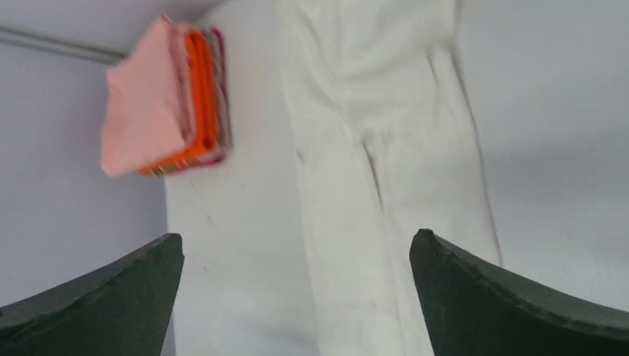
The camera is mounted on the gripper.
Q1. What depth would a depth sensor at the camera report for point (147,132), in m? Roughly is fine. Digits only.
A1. 0.60

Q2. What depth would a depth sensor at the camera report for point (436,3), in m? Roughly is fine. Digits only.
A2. 0.40

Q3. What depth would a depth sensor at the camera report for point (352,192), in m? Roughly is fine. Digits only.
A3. 0.47

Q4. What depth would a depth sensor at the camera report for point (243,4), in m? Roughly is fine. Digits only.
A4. 0.61

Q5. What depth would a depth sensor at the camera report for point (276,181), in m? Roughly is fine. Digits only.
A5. 0.56

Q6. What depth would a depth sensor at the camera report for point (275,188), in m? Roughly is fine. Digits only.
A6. 0.56

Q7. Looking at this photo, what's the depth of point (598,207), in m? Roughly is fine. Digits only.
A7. 0.31

